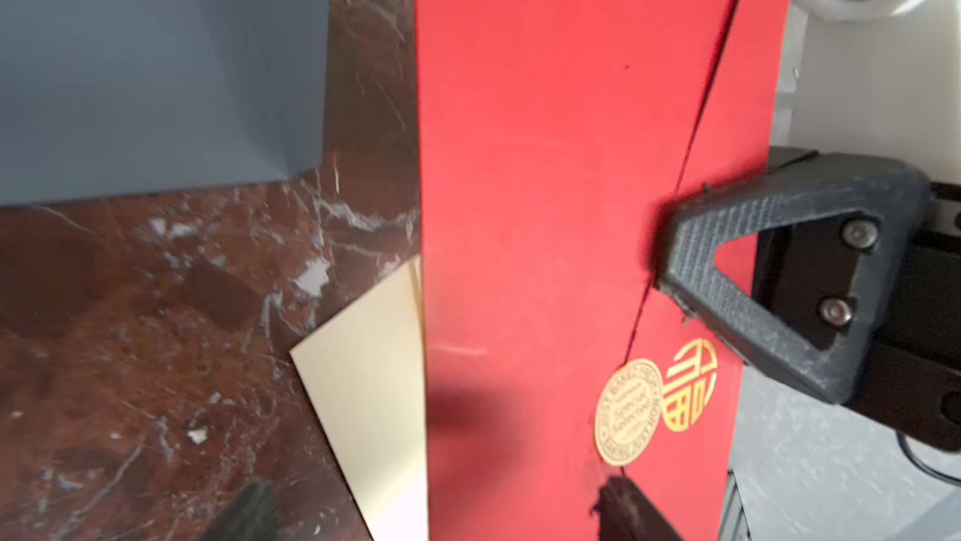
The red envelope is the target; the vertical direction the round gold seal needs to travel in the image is up.
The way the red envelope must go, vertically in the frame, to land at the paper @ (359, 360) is down.
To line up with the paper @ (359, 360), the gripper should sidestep left.
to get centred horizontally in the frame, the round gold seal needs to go left.
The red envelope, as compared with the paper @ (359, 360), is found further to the right in the image.
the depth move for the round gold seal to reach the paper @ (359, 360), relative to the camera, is farther
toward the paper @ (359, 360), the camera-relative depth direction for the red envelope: farther
